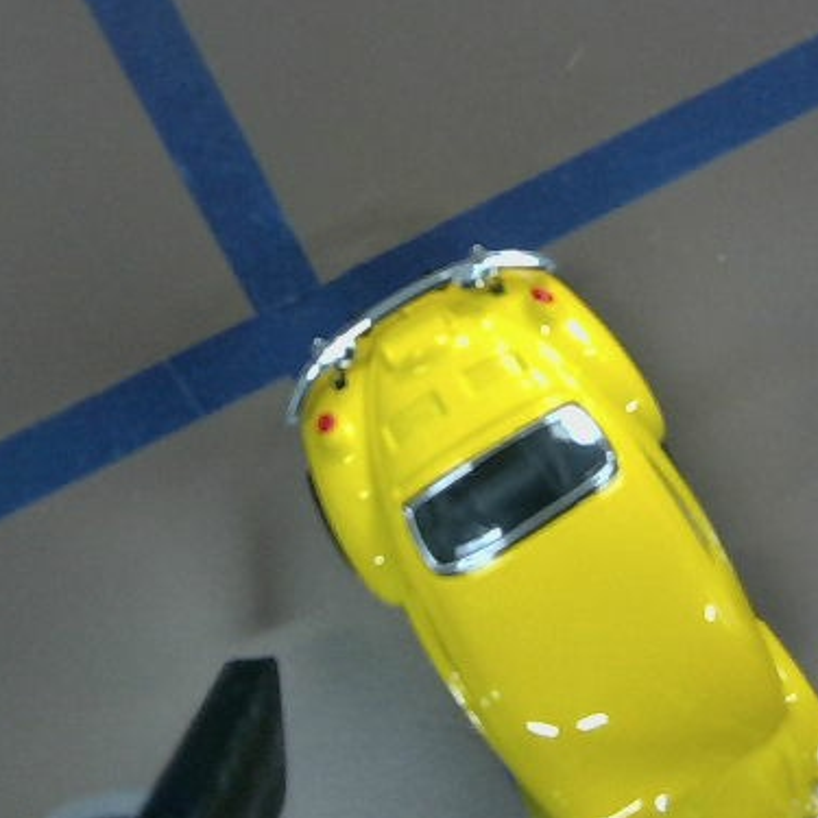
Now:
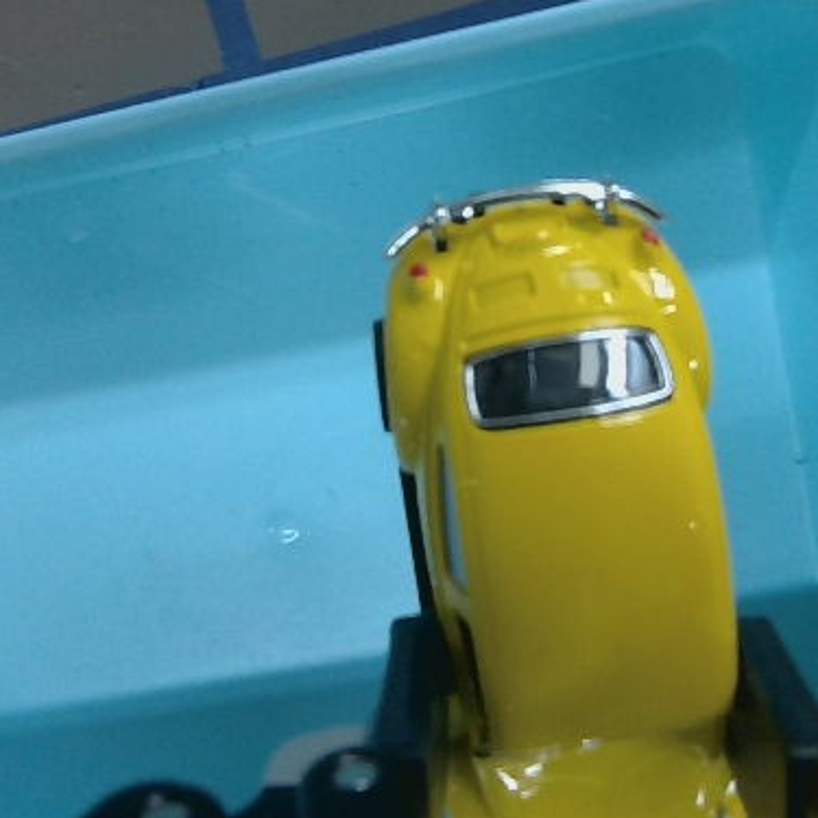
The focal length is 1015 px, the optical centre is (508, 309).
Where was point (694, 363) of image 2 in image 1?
moved
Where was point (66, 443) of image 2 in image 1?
out of view
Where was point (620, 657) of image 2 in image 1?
moved
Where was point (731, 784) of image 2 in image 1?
on the gripper
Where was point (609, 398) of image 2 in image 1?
moved
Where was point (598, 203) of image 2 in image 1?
moved
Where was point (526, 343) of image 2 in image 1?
moved
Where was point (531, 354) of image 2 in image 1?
moved
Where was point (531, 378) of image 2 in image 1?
moved
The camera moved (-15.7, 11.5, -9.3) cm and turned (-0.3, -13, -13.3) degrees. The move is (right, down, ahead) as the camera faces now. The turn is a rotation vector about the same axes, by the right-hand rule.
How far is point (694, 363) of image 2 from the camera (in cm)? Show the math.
In image 1: it moved, so can't triangulate
Estimated depth ≈ 14.0 cm
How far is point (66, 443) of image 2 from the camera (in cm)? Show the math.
In image 1: out of view, so can't triangulate
Estimated depth ≈ 29.6 cm
